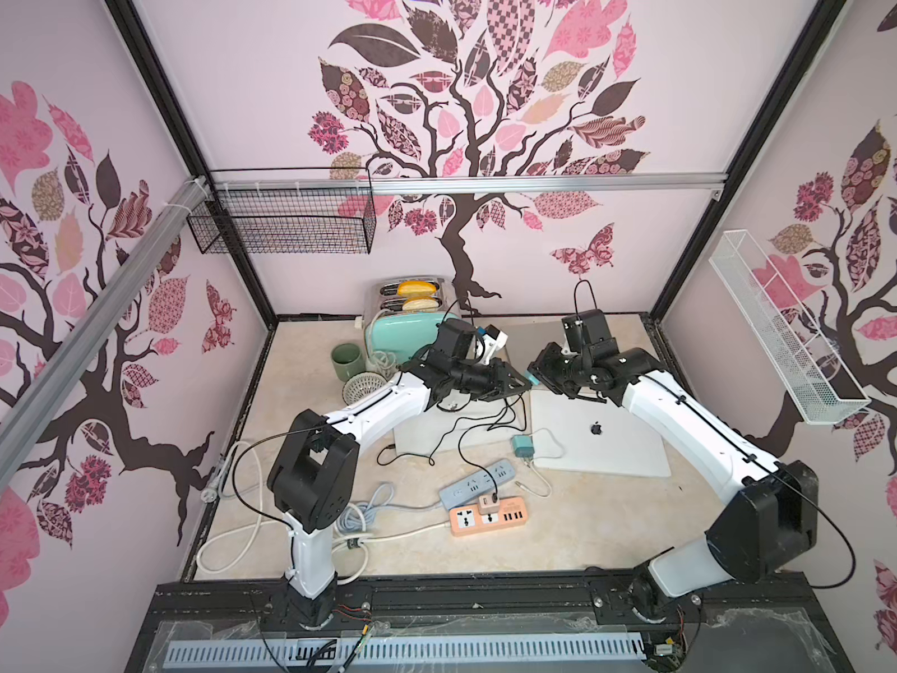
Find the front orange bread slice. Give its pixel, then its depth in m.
(414, 304), 1.000 m
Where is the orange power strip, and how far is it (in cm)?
(512, 512), 83.8 cm
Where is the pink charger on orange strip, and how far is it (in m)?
(486, 506), 0.806 m
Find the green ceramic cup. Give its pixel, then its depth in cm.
(347, 360), 105.6 cm
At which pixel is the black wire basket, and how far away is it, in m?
(329, 207), 0.952 m
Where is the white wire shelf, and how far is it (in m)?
(759, 302), 0.873 m
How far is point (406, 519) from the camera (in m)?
0.860
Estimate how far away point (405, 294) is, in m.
1.027
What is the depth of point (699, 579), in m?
0.558
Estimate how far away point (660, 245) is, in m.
1.093
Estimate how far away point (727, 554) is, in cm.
46.7
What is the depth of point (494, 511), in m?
0.828
